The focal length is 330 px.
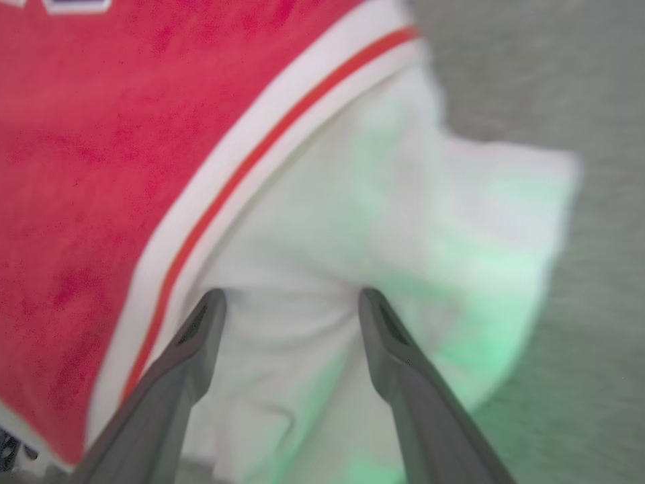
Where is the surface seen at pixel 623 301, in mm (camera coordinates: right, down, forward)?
(91, 18, 108)

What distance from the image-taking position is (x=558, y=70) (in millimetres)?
103

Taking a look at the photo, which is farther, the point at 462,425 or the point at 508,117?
the point at 508,117

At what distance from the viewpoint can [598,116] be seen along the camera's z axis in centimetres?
10.3

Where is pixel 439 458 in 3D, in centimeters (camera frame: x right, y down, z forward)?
(2.1, 3.9, 6.2)

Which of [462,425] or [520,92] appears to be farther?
[520,92]

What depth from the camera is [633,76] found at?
0.335 feet

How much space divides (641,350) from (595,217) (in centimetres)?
4.4

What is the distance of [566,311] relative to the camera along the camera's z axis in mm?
111

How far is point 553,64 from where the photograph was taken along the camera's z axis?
103mm

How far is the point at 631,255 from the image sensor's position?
10.6cm

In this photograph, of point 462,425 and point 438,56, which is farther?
point 438,56

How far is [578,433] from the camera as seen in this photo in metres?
0.113

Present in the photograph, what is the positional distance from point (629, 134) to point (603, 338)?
0.202ft

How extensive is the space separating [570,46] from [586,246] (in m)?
0.059

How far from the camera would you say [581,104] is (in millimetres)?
103
